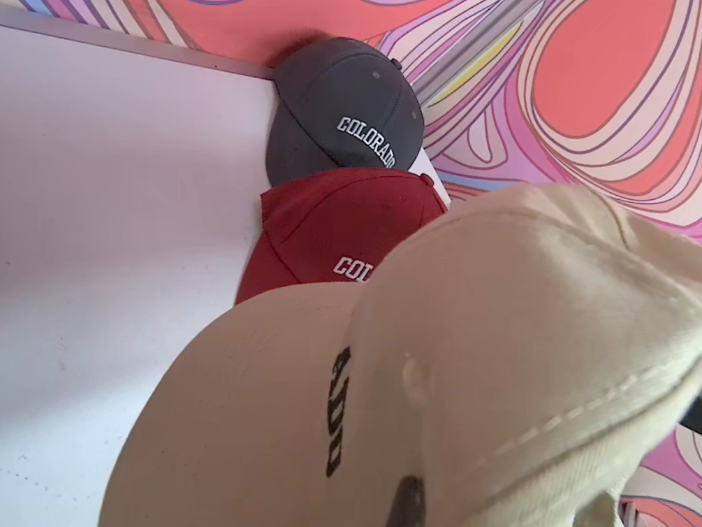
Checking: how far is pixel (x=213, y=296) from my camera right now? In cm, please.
It's roughly 38 centimetres from the lens.
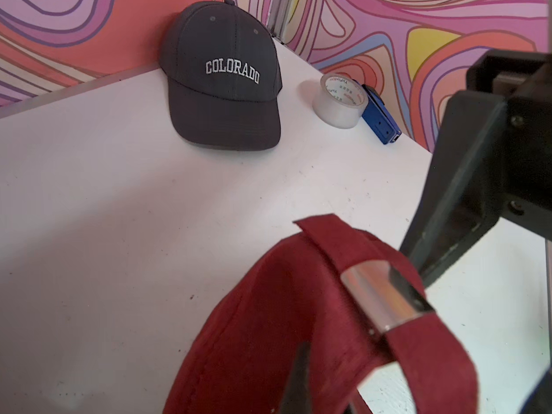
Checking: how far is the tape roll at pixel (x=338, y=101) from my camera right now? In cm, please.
It's roughly 51 centimetres from the lens.
